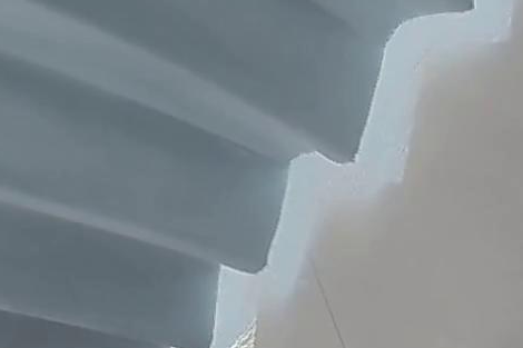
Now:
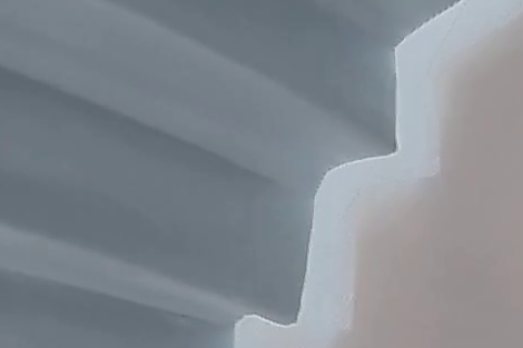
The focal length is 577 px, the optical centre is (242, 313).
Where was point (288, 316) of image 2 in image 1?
[345, 157]
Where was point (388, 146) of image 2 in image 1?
[464, 5]
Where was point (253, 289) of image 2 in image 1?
[316, 125]
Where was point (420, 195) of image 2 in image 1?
[488, 57]
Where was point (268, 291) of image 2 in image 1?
[330, 130]
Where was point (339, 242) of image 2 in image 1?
[403, 95]
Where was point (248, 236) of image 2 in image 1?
[317, 73]
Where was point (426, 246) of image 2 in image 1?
[487, 105]
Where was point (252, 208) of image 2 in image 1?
[324, 47]
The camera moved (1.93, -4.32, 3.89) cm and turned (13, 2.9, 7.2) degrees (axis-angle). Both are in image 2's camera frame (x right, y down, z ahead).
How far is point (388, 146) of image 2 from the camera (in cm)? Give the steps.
Match in image 1: (464, 5)
Lens distortion: too large to triangulate
Depth ≈ 54.7 cm
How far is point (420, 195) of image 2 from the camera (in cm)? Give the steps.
Match in image 1: (488, 57)
Lens distortion: too large to triangulate
Depth ≈ 55.7 cm
